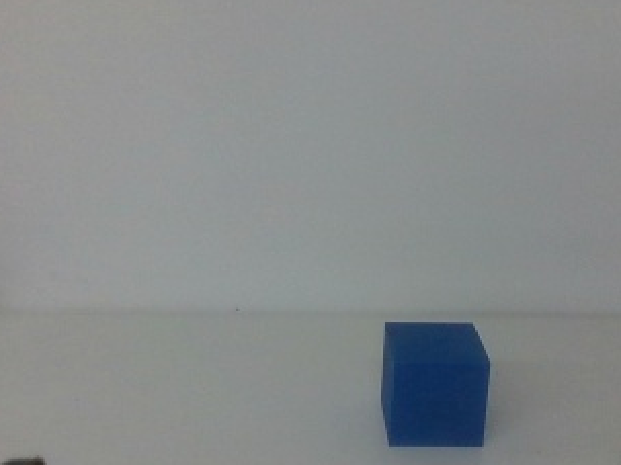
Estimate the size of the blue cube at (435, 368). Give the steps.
Physical size: about 7.0 cm
Opposite edges: (435, 322), (435, 445)
Size in pixels = 445 - 322 = 123 px
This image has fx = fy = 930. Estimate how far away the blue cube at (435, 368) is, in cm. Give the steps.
Depth = focal length * physical size / size in pixels = 930 * 7.0 / 123 = 52.9 cm
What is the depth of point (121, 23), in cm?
58.6
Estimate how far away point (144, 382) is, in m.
0.576
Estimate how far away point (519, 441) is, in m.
0.511
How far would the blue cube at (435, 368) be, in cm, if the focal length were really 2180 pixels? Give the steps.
Depth = focal length * physical size / size in pixels = 2180 * 7.0 / 123 = 124.1 cm
